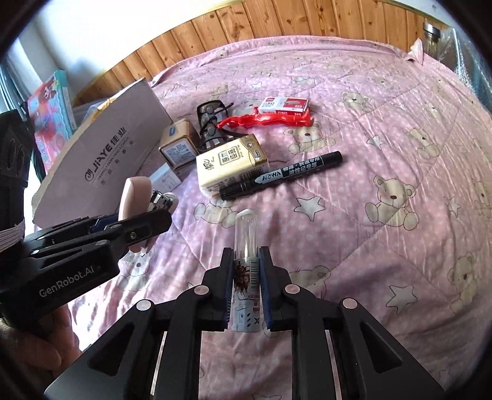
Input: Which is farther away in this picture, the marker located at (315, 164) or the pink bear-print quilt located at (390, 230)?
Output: the marker
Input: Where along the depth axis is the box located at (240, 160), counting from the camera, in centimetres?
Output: 19.3 centimetres
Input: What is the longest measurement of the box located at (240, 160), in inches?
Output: 2.9 inches
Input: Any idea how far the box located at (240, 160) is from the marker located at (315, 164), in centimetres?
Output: 7.8 centimetres
